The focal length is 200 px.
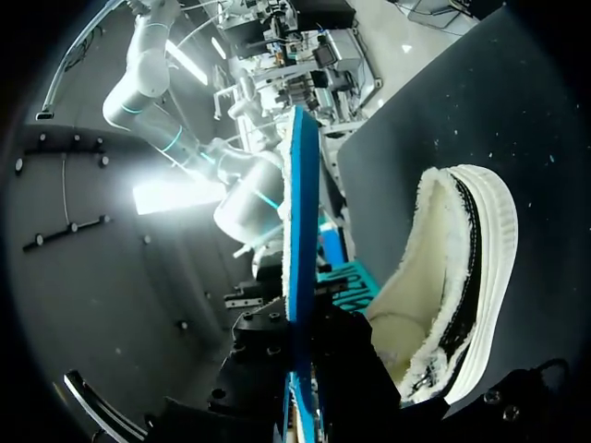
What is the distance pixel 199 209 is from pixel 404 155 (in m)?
3.97

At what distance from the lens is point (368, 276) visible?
0.55 m

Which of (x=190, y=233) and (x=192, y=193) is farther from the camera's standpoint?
(x=190, y=233)

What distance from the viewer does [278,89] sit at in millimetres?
2988

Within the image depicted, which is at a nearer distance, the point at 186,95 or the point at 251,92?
the point at 251,92

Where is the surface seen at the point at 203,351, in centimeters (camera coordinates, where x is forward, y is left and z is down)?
(269.3, 177.8, 224.6)

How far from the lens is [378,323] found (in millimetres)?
149

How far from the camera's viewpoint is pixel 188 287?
2.84 meters

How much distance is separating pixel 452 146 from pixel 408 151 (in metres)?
0.08

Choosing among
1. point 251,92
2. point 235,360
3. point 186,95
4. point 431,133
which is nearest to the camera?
point 235,360

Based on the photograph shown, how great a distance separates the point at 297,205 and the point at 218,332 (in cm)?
426.7

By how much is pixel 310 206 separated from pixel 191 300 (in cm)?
358.3

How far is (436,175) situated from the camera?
99 mm

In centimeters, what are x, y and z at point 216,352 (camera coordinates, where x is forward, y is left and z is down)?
(304.2, 169.4, 248.4)

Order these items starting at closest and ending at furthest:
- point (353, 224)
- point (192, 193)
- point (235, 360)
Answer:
point (235, 360) → point (353, 224) → point (192, 193)

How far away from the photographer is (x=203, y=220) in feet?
11.86

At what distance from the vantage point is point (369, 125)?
0.29 metres

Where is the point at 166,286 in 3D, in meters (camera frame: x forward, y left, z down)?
(2.328, 2.027, 0.889)

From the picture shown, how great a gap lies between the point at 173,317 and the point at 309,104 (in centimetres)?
404.2

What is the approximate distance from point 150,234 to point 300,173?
9.852 ft

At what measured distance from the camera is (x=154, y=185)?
1604mm

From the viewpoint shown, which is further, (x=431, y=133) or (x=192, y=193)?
(x=192, y=193)

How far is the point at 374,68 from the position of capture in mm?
1191
